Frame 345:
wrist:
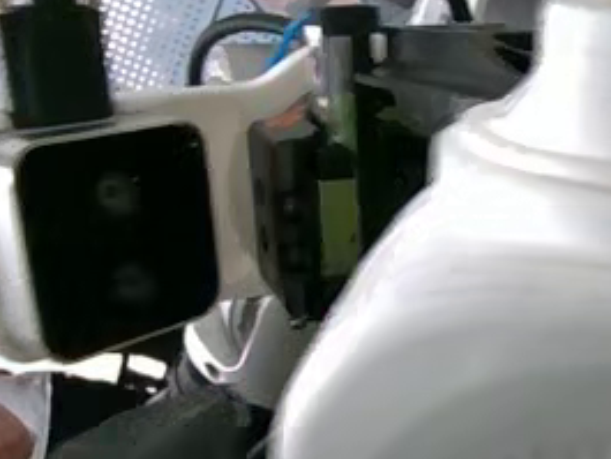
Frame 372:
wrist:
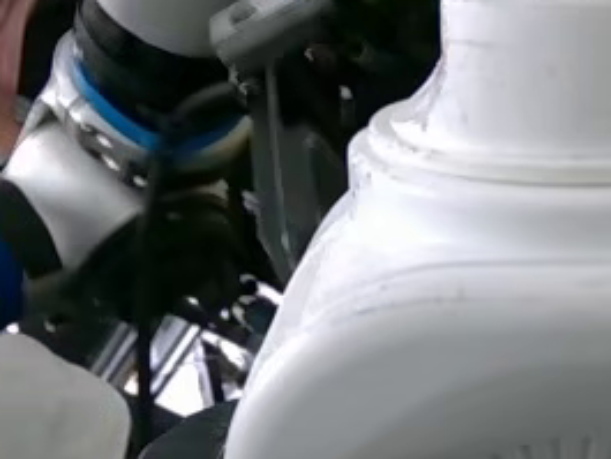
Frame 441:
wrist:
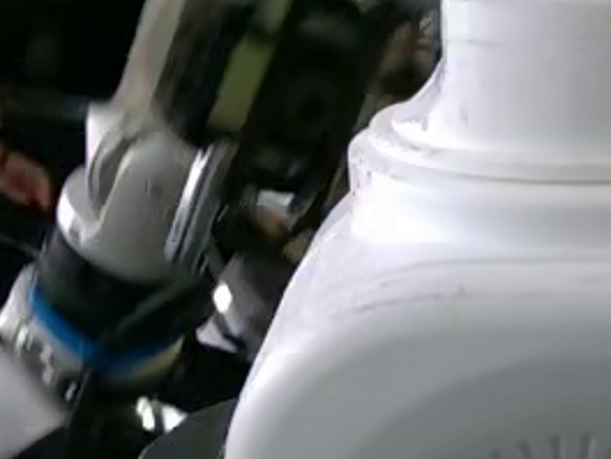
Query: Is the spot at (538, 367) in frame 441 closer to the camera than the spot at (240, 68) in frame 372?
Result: yes
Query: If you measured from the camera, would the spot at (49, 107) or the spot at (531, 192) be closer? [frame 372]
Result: spot at (531, 192)
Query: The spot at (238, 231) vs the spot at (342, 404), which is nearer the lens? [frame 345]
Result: spot at (342, 404)
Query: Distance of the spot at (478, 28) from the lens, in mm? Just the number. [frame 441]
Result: 68
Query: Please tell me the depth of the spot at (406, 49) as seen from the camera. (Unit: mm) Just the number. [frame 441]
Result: 222
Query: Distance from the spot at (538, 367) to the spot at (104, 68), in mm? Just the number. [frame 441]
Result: 159
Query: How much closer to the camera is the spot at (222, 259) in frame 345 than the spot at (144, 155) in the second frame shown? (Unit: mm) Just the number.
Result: 125
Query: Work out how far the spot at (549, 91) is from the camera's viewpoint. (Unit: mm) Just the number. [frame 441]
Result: 65
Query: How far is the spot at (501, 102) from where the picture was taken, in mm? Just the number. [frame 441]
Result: 67
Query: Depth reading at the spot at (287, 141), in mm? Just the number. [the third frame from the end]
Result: 164
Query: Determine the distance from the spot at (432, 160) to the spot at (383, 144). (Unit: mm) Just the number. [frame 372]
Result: 7
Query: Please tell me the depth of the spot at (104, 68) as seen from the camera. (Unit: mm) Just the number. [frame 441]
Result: 205
